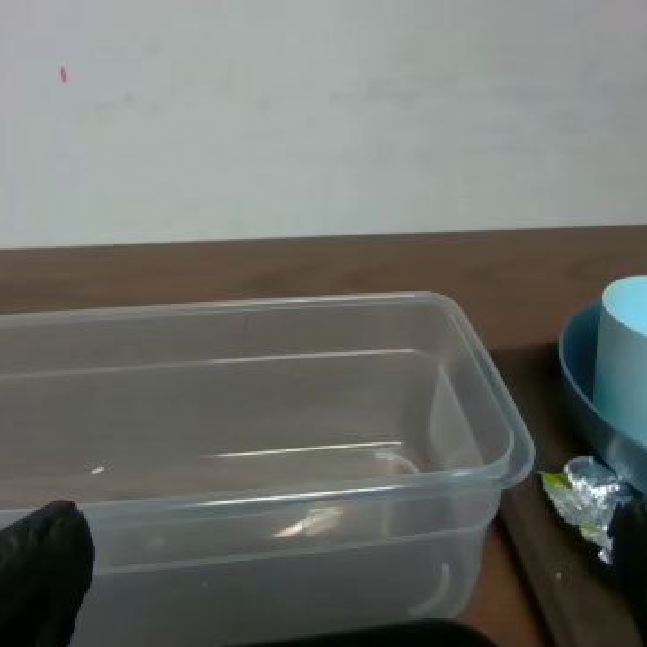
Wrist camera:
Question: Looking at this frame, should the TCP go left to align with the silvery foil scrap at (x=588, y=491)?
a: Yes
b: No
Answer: b

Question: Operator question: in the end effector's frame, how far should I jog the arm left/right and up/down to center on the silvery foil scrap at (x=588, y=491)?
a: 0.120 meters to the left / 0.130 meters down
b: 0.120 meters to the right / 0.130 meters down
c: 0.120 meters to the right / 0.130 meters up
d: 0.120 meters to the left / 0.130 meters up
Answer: b

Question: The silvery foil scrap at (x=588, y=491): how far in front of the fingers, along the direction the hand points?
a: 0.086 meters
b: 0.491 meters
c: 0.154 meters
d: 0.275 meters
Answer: c

